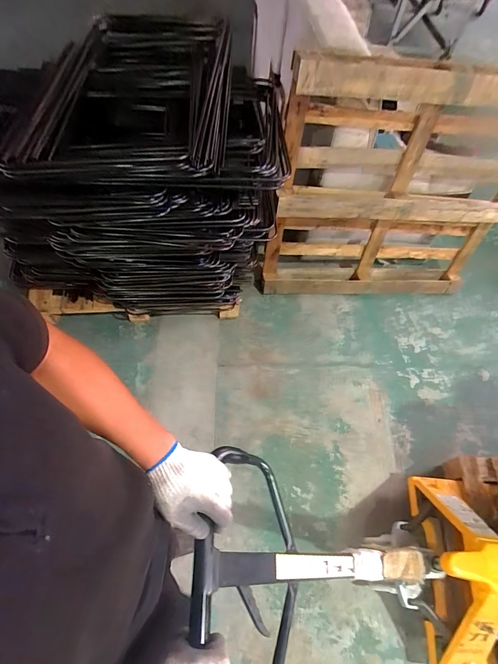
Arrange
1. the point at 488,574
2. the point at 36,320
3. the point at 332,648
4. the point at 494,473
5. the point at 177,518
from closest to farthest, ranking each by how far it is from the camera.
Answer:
the point at 36,320 → the point at 177,518 → the point at 488,574 → the point at 332,648 → the point at 494,473

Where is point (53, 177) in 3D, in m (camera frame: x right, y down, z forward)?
(-0.544, -0.412, 1.049)

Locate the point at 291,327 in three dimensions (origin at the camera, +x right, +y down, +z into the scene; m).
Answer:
(0.217, 0.001, 1.828)

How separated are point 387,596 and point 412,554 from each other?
53.5 centimetres

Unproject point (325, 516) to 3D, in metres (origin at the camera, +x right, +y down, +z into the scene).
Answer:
(0.324, 0.791, 1.347)

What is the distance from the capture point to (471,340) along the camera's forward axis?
6.227ft

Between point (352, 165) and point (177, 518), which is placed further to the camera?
point (352, 165)

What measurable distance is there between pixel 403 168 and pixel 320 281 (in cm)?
59.7

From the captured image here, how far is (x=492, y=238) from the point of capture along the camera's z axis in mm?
2221

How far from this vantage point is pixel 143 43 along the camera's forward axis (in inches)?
57.51

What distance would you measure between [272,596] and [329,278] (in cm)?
153.9

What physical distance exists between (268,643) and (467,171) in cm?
211.8

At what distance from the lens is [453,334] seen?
6.295 ft

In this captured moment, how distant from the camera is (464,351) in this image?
1859 millimetres

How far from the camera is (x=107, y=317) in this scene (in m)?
1.712

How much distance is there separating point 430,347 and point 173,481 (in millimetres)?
1777

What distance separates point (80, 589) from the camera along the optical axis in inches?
9.94

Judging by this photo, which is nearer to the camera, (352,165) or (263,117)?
(263,117)

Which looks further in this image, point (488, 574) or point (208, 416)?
point (208, 416)

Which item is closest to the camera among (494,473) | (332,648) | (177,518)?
(177,518)

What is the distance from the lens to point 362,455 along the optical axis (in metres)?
1.516

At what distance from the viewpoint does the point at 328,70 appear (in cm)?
124.2

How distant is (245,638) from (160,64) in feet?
6.831
